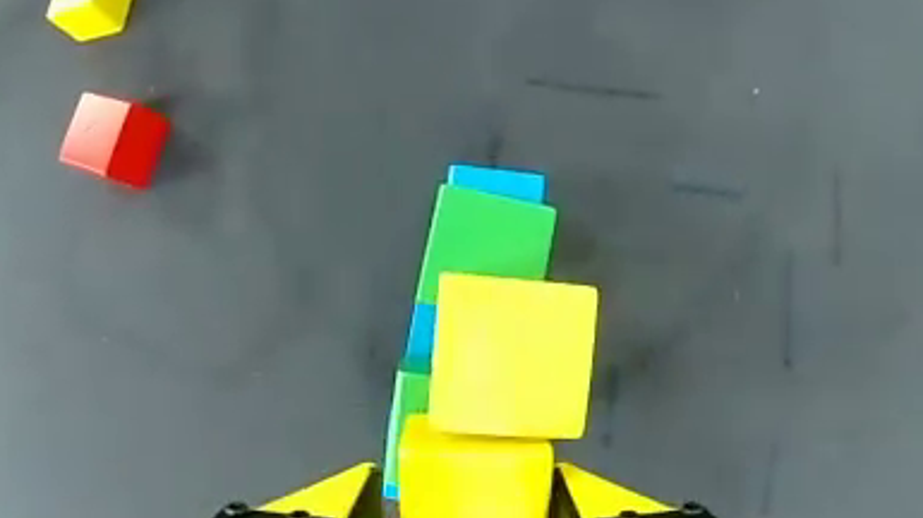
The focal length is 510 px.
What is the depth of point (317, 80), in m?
0.18
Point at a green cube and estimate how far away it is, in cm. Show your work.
Location: (485, 233)
Edges: (426, 241), (546, 266)
Size in pixels = √((546 − 426)² + (266 − 241)²) = 123 px
True size ≈ 3.0 cm
Depth = focal length × true size ÷ size in pixels = 510 × 3.0 ÷ 123 = 12.4 cm
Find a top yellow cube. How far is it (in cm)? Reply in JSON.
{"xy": [97, 3], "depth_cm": 14.4}
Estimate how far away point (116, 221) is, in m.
0.17
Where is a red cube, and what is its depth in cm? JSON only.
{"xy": [113, 142], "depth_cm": 14.2}
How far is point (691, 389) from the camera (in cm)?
18.5
